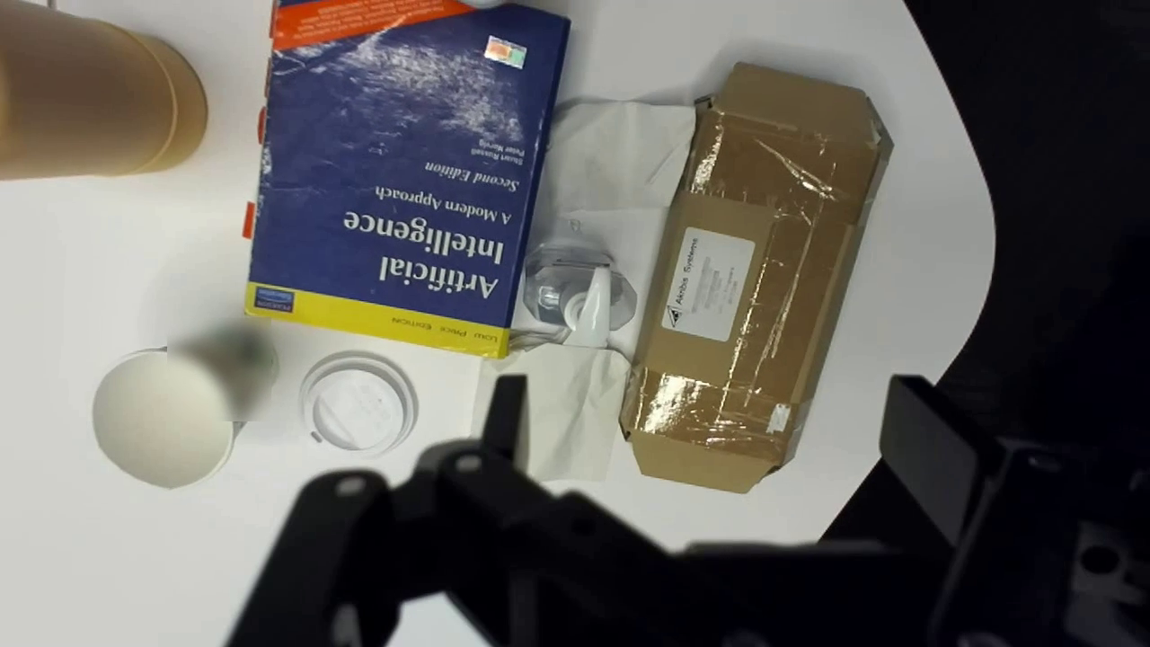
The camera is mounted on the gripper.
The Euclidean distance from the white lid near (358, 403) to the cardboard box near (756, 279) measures thirty-two centimetres.
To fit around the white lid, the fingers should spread nine centimetres.
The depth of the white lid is fifty-two centimetres.
